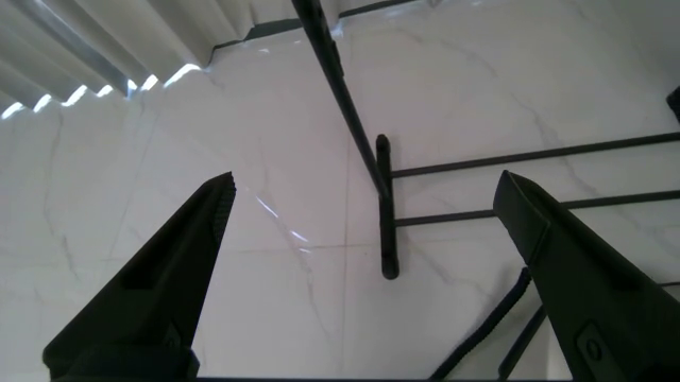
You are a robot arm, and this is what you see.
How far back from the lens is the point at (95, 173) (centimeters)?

130.9 cm from the camera.

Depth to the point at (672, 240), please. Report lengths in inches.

It's roughly 27.6 in from the lens.

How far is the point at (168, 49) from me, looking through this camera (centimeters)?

Around 134.9 cm.

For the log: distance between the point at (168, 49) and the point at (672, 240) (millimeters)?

~1642 mm

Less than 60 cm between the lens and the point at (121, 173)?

No.

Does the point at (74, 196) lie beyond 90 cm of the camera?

Yes.

